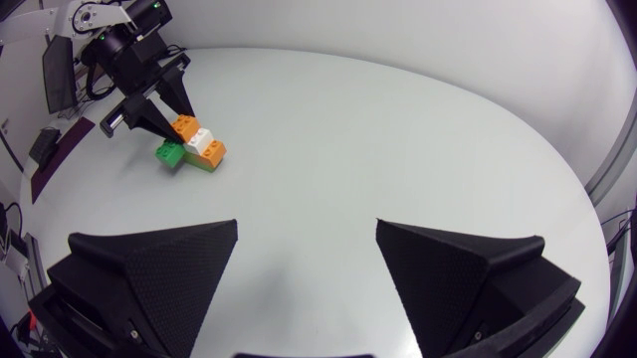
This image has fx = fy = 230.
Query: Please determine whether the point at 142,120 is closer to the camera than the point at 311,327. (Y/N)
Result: N
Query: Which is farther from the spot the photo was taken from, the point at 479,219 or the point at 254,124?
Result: point at 254,124
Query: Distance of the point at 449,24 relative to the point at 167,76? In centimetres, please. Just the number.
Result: 59.2
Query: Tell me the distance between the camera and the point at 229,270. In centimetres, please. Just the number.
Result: 21.1
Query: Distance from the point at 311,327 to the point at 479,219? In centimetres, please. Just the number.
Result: 24.4
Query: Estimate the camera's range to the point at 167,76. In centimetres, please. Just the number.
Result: 23.6
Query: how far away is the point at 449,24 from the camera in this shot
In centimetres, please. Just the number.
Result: 39.1
